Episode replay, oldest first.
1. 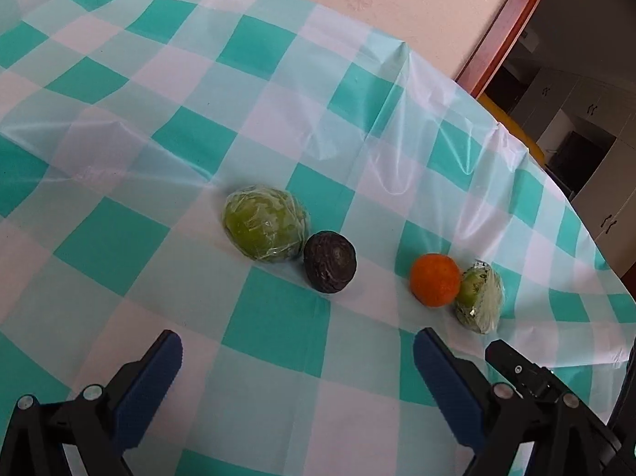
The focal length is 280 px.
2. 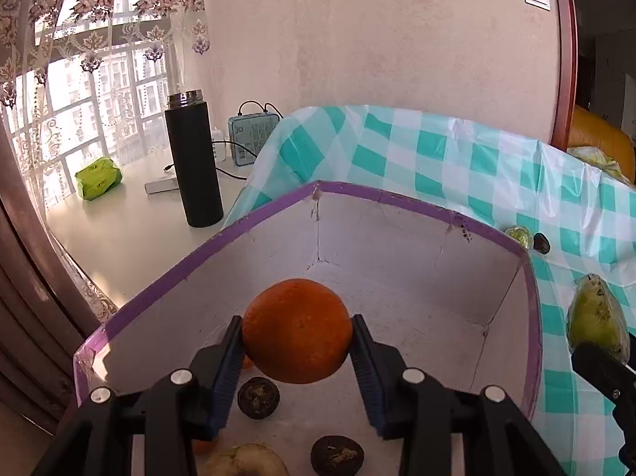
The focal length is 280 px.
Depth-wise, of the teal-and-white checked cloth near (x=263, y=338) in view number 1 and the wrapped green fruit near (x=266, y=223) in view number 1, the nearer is the teal-and-white checked cloth.
